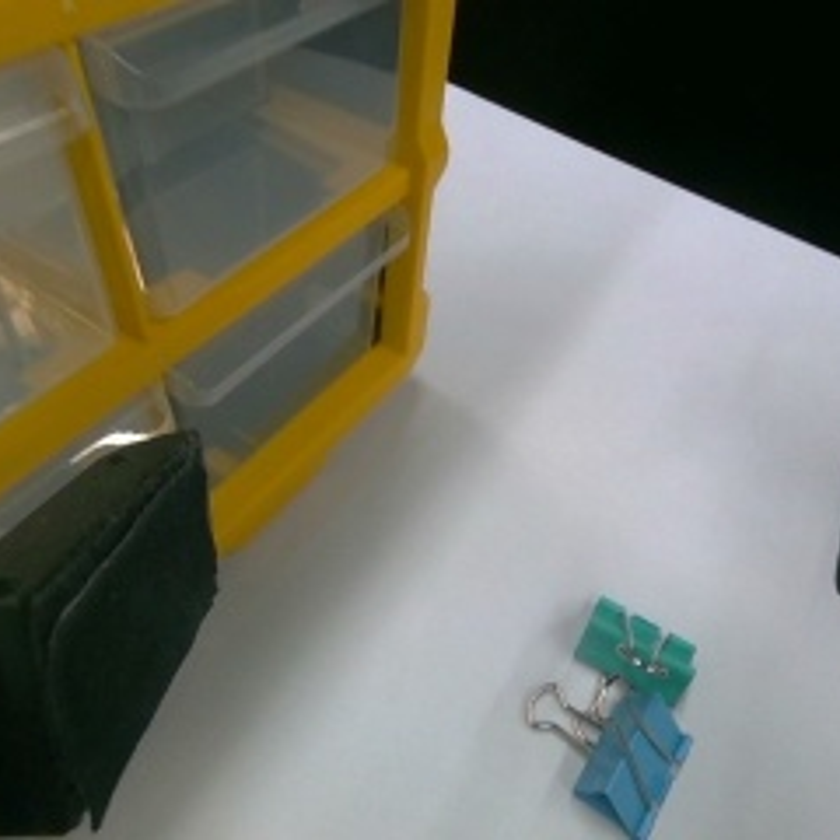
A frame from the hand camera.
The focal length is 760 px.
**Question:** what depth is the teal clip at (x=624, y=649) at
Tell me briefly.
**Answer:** Roughly 28.3 cm.

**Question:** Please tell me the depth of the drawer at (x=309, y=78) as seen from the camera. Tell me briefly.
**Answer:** About 21.3 cm from the camera.

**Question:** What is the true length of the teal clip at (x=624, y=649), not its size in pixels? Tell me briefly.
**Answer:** around 4.1 cm

